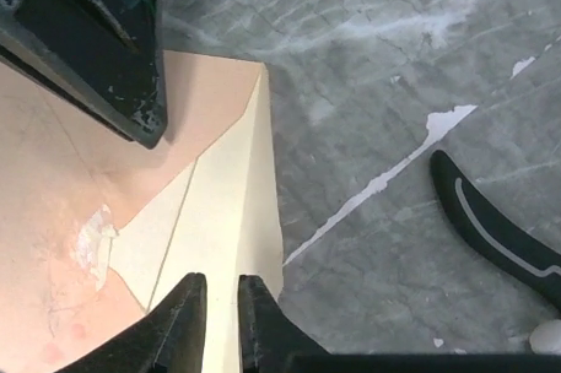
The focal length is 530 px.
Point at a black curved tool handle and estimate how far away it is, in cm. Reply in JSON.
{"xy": [487, 231], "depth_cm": 20.9}
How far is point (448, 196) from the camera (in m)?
0.210
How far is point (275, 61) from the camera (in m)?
0.209
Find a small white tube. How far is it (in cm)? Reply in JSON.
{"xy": [556, 339], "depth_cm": 21.1}
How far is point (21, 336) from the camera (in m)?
0.221
